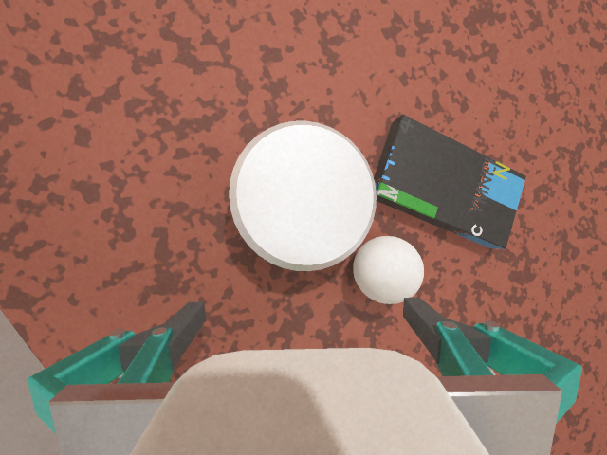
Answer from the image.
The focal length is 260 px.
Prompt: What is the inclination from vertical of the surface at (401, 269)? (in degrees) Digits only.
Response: 79

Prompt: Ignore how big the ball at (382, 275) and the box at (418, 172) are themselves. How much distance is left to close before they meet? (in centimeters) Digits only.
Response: 2.4

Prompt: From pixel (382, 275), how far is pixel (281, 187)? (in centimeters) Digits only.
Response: 7.5

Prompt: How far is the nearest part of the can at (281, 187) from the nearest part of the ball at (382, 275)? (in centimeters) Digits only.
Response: 0.6

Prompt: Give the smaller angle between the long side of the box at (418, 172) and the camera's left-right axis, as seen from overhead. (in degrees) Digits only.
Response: 20

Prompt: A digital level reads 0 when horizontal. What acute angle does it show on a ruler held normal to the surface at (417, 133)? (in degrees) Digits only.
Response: 90

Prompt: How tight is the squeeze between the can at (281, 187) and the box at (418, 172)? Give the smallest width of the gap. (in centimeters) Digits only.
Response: 0.9

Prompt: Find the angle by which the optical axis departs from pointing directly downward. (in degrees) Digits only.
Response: 12

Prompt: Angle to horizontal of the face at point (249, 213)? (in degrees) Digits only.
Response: 0

